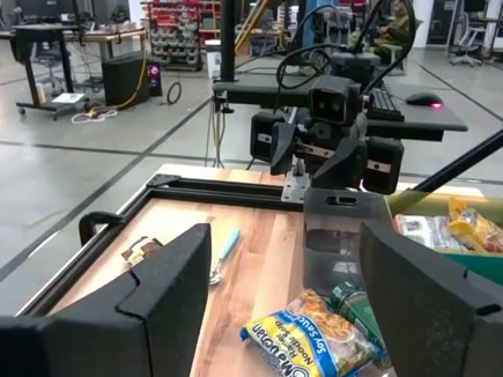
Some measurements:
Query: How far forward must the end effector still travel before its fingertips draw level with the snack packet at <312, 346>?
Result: The gripper's remaining advance to be level with the snack packet at <312, 346> is 22.7 centimetres.
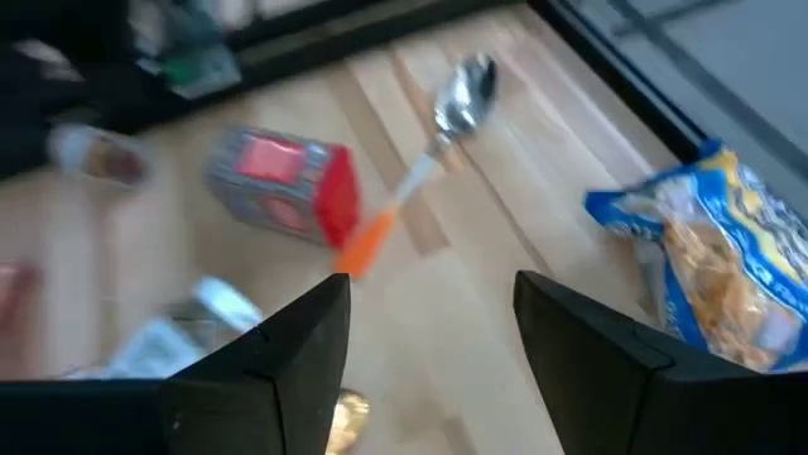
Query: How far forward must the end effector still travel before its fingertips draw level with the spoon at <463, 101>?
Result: The gripper's remaining advance to be level with the spoon at <463, 101> is 22.6 centimetres.
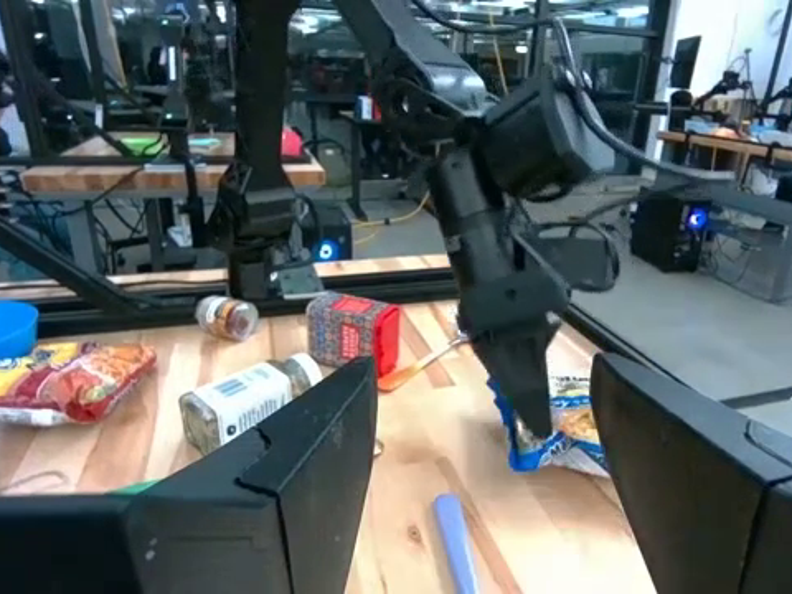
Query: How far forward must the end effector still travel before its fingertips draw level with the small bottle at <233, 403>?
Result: The gripper's remaining advance to be level with the small bottle at <233, 403> is 25.6 centimetres.
